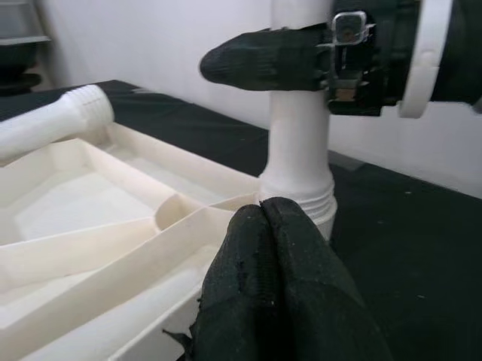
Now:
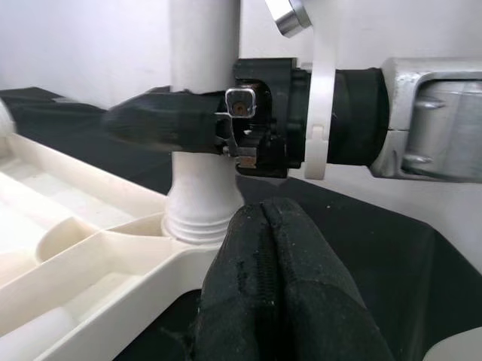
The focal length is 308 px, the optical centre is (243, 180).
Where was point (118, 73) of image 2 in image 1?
[191, 63]
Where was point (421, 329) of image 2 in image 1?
out of view
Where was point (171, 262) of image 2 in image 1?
hidden
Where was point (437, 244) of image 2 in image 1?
out of view
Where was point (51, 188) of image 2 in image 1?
[146, 170]
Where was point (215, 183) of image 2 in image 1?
[309, 166]
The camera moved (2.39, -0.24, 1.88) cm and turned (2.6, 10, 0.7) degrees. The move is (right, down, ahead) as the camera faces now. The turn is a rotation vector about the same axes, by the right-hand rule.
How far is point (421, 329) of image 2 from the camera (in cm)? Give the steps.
In image 1: out of view, so can't triangulate
Depth ~ 20.7 cm
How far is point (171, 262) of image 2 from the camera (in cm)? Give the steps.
In image 1: hidden, so can't triangulate
Depth ~ 18.5 cm
